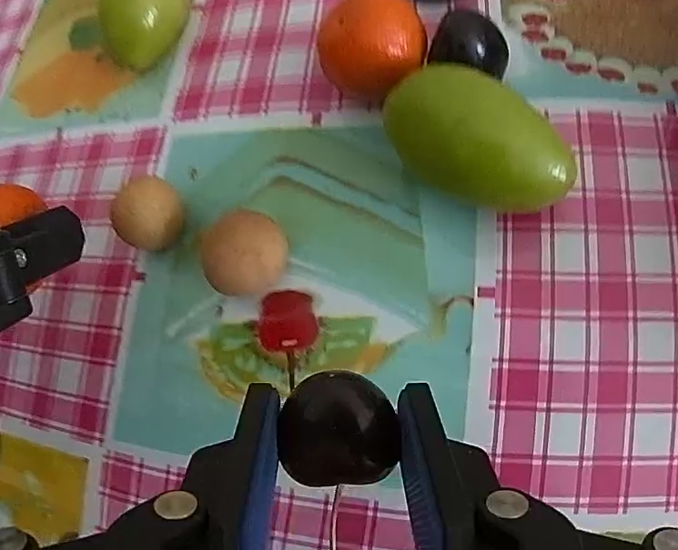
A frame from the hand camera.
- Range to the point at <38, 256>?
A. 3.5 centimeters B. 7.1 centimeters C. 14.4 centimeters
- C. 14.4 centimeters
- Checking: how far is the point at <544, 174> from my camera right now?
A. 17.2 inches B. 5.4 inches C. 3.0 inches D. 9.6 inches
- B. 5.4 inches
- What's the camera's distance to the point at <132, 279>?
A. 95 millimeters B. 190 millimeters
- B. 190 millimeters
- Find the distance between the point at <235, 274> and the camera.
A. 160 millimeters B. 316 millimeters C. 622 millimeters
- A. 160 millimeters
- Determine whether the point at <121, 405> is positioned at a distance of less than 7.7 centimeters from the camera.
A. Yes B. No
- B. No
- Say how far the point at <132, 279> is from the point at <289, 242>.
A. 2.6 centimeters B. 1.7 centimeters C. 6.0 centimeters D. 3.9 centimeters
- C. 6.0 centimeters
